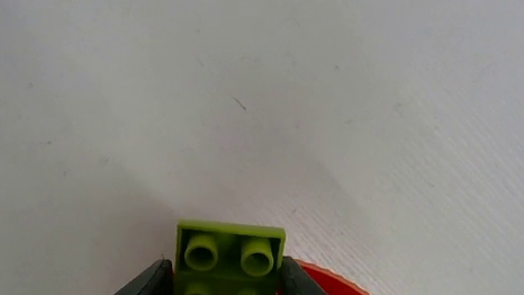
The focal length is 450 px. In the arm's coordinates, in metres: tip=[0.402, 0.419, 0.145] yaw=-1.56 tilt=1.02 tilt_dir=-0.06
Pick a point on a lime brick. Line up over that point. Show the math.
Lime brick: at (227, 275)
Going straight down, the gripper lands at: (225, 267)
Error right in the picture: about -0.001 m
Error up in the picture: about -0.003 m
Picture right, in the arm's axes = (cos(yaw), sin(yaw)) = (cos(-1.56), sin(-1.56)) = (0.011, -1.000)
Picture up, in the arm's axes = (-sin(yaw), cos(yaw)) = (1.000, 0.011)
Move = error right * picture right + error up * picture up = -0.001 * (0.011, -1.000) + (-0.003) * (1.000, 0.011) = (-0.003, 0.001) m
Goal = tip + move = (0.402, 0.419) + (-0.003, 0.001) = (0.399, 0.420) m
Distance to move = sqrt((-0.003)^2 + 0.001^2) = 0.003 m
Lined up already (within 0.02 m)? 0.003 < 0.02, so yes
